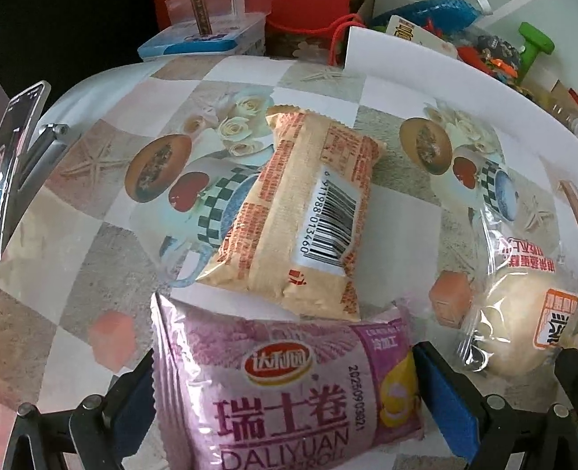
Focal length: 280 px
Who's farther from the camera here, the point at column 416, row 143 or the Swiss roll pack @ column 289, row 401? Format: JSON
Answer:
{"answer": "point at column 416, row 143"}
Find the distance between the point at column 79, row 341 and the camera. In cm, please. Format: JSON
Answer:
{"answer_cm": 10.3}
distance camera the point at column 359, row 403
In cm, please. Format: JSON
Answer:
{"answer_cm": 6.7}
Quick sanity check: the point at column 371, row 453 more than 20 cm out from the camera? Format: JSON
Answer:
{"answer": false}
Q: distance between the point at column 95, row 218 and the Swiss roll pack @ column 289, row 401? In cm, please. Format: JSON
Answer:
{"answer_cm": 14.6}
